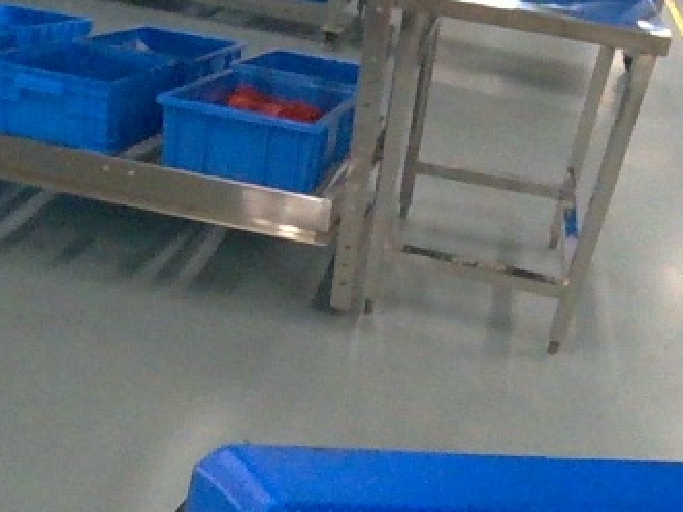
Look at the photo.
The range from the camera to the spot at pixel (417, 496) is 6 cm.
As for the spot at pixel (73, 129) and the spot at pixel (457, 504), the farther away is the spot at pixel (73, 129).
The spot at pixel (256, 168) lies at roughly 180 cm from the camera.
